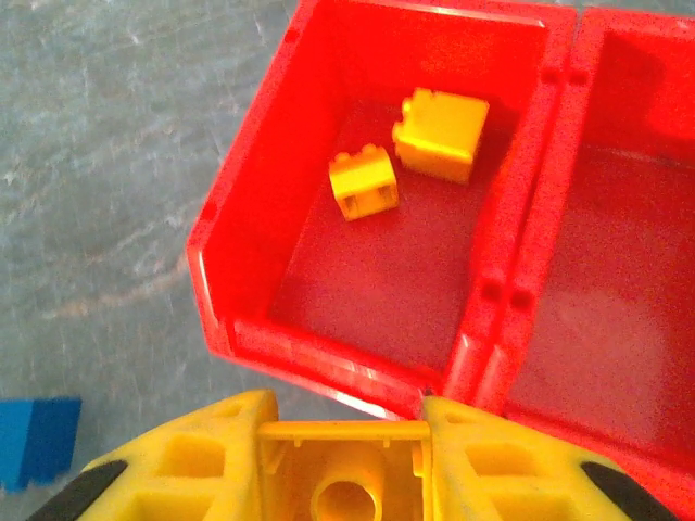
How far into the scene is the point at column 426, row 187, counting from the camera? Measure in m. 0.240 meters
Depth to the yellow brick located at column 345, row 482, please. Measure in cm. 9.2 centimeters
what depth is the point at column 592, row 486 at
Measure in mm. 58 millimeters
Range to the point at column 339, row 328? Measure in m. 0.225 meters
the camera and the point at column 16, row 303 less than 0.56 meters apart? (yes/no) yes
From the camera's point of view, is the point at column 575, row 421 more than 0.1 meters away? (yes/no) yes
